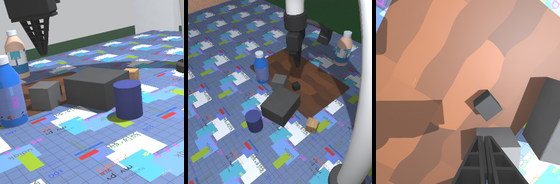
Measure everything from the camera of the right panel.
Along the optical axis, what's the offset from the surface at (490, 49) to the surface at (527, 178)? Give it in inches. Roughly is fine.
By about 2 inches.
The surface at (378, 175) or the cube @ (487, 105): which one is nearer the camera?
The cube @ (487, 105) is in front.
Range to the surface at (507, 14)? Give it in inches. Roughly is fine.
I'd say 8 inches.
What distance separates the surface at (556, 152) from the camera? Give it in inches. Roughly is fine.
The surface at (556, 152) sits about 7 inches away.
